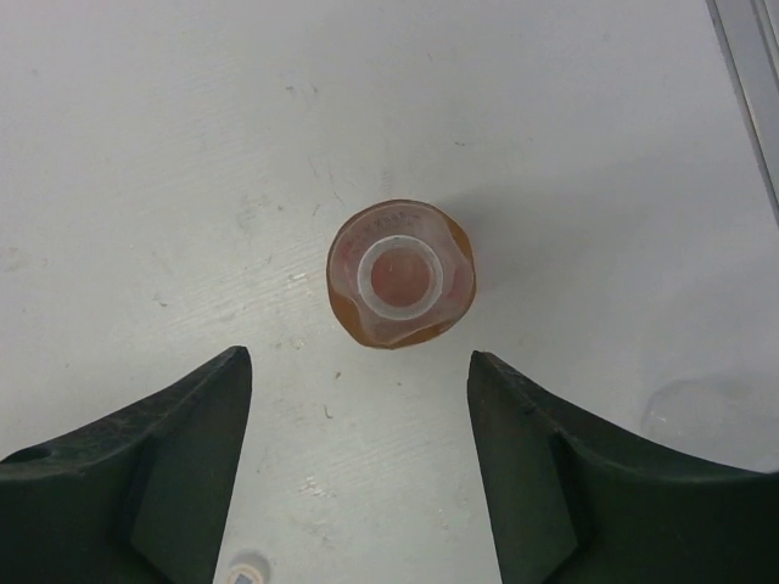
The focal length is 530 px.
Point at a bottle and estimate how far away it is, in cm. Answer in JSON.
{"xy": [399, 262], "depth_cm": 19.1}
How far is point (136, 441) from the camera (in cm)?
8.0
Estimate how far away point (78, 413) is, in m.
0.381
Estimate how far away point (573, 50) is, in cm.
34.6
